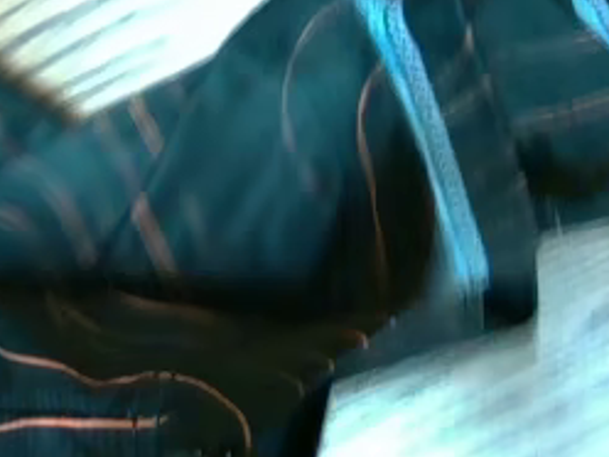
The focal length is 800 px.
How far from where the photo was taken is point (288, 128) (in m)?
0.23

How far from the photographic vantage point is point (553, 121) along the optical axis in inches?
8.10

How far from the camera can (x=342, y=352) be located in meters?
0.24

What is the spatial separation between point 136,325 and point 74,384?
27 millimetres

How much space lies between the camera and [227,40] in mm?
221

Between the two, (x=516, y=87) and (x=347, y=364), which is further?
(x=347, y=364)

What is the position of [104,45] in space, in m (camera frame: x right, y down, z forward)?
(-0.058, -0.053, 0.225)

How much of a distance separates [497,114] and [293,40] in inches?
2.25

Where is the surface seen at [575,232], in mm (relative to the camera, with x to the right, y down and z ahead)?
(74, 1, 231)

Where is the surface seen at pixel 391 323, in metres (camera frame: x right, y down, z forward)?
(0.025, 0.027, 0.239)

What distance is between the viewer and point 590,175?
0.21m

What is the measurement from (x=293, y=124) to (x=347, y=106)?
1.6cm

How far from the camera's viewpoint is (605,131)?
0.670 ft

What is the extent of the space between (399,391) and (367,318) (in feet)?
0.09

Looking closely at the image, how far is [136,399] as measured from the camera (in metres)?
0.24

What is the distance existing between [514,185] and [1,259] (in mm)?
155

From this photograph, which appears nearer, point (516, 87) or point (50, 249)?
point (516, 87)

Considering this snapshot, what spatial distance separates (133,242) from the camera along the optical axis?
24.0 centimetres

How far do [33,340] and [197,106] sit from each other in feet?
0.30

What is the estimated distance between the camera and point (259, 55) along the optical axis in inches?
8.67

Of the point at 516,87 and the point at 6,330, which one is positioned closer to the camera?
the point at 516,87
